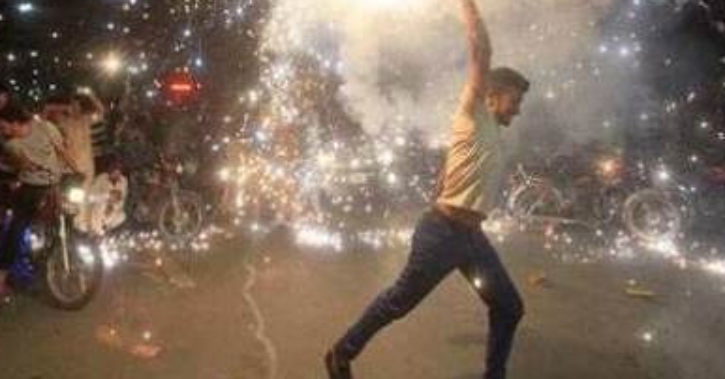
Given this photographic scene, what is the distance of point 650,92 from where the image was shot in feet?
58.0

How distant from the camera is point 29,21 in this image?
48.8ft

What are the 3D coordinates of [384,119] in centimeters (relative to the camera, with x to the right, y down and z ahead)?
(46, -157, 1682)

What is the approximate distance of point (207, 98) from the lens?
1434cm

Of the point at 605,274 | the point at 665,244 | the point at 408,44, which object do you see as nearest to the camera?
the point at 605,274

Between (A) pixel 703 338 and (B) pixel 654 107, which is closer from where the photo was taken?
(A) pixel 703 338

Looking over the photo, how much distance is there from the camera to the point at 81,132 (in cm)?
956

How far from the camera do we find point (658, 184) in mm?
12769

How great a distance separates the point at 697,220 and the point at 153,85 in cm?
1006

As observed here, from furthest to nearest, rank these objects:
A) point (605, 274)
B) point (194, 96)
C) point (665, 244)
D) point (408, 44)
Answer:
point (408, 44) > point (194, 96) > point (665, 244) > point (605, 274)

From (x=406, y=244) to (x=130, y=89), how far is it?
21.4ft

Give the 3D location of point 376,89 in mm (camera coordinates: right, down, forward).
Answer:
(303, -2270, 16978)

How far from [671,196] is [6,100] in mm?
9919

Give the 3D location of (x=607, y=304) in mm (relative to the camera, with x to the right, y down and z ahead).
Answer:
(2494, 1175, 8062)

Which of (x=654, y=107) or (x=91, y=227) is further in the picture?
(x=654, y=107)

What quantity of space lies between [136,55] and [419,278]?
11624mm

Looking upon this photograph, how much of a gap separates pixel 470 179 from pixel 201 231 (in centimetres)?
736

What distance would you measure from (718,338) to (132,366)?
5070 millimetres

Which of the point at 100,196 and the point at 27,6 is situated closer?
the point at 100,196

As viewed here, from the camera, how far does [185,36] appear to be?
15339 mm

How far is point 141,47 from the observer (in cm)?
1505

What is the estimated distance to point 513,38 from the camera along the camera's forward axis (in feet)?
56.0

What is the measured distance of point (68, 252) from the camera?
7.18 m
